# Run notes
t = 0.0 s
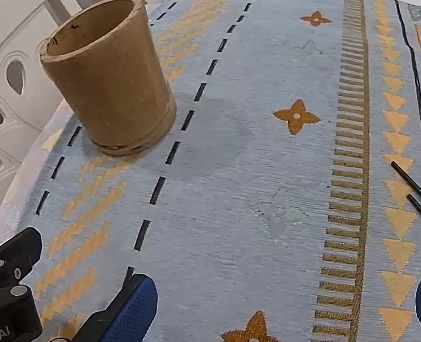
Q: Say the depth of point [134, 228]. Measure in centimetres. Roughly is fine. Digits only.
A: 27
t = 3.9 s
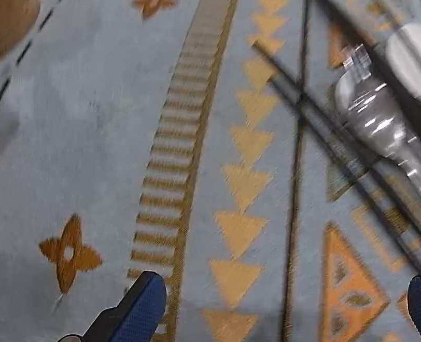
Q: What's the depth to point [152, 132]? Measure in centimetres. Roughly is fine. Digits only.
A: 20
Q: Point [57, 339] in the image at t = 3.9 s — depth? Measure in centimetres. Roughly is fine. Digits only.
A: 16
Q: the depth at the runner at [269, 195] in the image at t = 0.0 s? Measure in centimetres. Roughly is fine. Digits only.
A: 26
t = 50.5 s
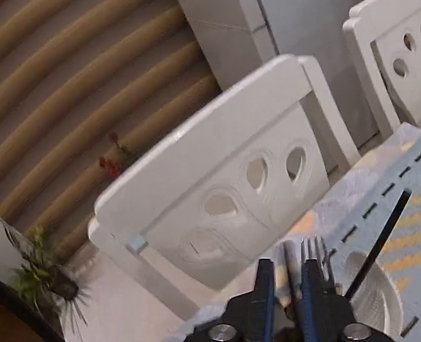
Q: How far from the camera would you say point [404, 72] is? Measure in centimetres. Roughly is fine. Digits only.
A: 51
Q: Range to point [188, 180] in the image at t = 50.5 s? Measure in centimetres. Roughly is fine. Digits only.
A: 39
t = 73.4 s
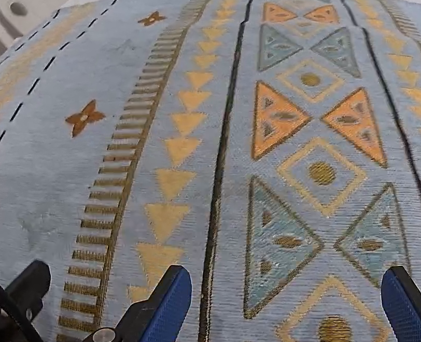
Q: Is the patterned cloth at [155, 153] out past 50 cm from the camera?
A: No
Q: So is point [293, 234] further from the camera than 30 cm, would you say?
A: No
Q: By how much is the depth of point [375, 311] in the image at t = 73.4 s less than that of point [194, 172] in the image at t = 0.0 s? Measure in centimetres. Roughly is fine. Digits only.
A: 15
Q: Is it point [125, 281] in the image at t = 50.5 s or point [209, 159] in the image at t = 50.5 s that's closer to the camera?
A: point [209, 159] in the image at t = 50.5 s
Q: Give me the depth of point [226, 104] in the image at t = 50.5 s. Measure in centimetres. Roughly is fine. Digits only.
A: 37
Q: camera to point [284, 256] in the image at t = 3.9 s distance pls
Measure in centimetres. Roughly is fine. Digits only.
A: 17
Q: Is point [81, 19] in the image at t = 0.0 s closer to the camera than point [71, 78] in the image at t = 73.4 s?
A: Yes
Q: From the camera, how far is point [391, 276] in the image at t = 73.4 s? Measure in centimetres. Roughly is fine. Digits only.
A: 9
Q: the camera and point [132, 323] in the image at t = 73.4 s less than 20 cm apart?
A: Yes
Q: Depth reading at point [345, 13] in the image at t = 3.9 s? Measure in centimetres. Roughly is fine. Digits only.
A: 25
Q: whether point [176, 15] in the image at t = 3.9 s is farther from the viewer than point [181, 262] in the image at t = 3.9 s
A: Yes
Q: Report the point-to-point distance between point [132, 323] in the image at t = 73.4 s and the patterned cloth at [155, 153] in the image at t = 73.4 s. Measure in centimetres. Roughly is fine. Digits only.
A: 15
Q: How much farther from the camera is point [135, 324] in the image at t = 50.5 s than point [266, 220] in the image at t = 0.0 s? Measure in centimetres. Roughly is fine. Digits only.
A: 104
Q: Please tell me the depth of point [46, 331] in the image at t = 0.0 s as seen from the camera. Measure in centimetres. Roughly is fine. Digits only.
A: 23
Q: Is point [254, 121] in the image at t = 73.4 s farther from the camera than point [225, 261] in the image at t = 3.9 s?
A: Yes
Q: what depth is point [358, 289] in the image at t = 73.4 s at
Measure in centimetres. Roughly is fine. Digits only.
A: 15
